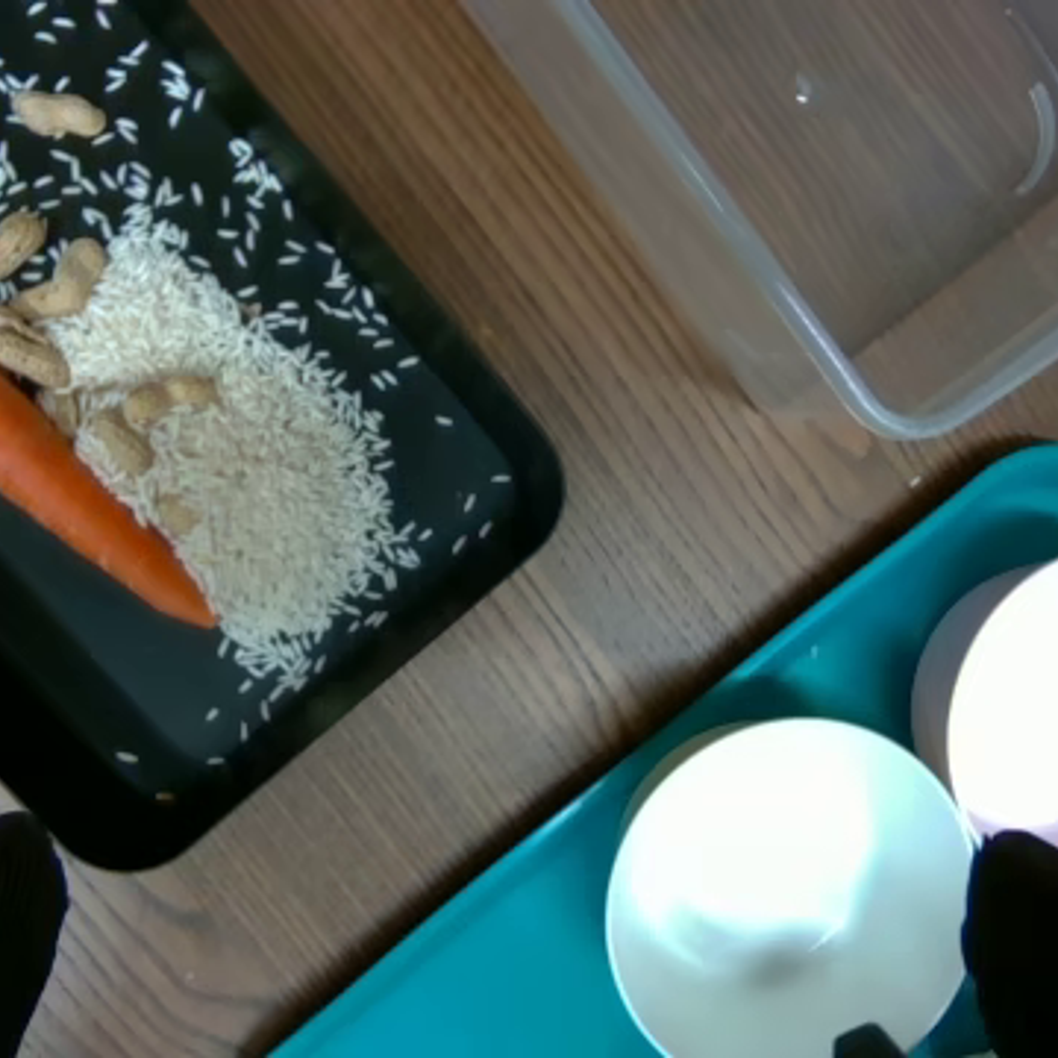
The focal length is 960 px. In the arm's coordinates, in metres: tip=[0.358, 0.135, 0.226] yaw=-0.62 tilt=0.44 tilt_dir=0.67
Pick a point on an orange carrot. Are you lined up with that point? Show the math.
Orange carrot: pixel (16, 456)
Going straight down, the gripper lands at: (425, 607)
Gap right in the picture ≈ -0.124 m
Gap up in the picture ≈ 0.048 m
Picture right, in the arm's axes = (cos(yaw), sin(yaw)) = (cos(-0.62), sin(-0.62)) = (0.814, -0.581)
Picture up, in the arm's axes = (-sin(yaw), cos(yaw)) = (0.581, 0.814)
Move = gap right × picture right + gap up × picture up = -0.124 × (0.814, -0.581) + 0.048 × (0.581, 0.814) = (-0.073, 0.111) m
New position = tip + move = (0.358, 0.135) + (-0.073, 0.111) = (0.285, 0.246) m
Distance to move = √((-0.073)² + 0.111²) = 0.133 m
Lined up (within 0.02 m)? 0.133 ≥ 0.02, so no
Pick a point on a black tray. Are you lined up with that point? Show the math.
Black tray: pixel (74, 677)
Going straight down, the gripper lands at: (425, 607)
Gap right in the picture ≈ -0.114 m
Gap up in the picture ≈ -0.023 m
Picture right, in the arm's axes = (cos(yaw), sin(yaw)) = (cos(-0.62), sin(-0.62)) = (0.814, -0.581)
Picture up, in the arm's axes = (-sin(yaw), cos(yaw)) = (0.581, 0.814)
Move = gap right × picture right + gap up × picture up = -0.114 × (0.814, -0.581) + (-0.023) × (0.581, 0.814) = (-0.106, 0.048) m
New position = tip + move = (0.358, 0.135) + (-0.106, 0.048) = (0.252, 0.183) m
Distance to move = √((-0.106)² + 0.048²) = 0.116 m
Lined up (within 0.02 m)? 0.116 ≥ 0.02, so no
